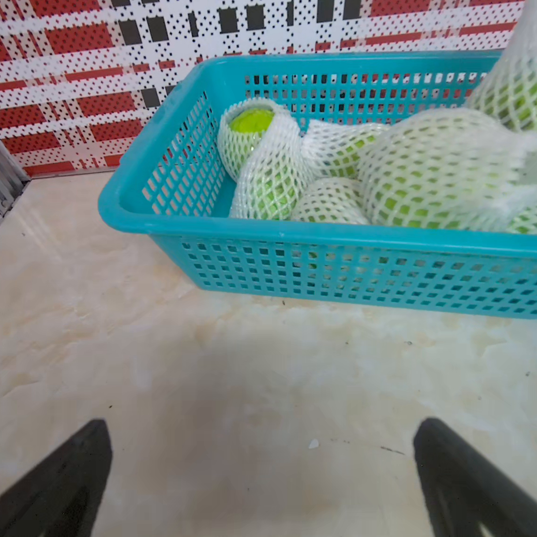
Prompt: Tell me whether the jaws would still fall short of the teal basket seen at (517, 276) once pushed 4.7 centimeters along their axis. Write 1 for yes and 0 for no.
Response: 1

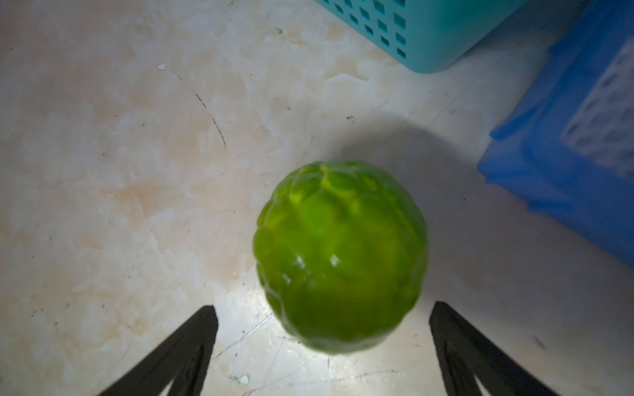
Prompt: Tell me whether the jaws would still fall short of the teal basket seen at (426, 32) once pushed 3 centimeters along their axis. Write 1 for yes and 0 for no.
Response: 1

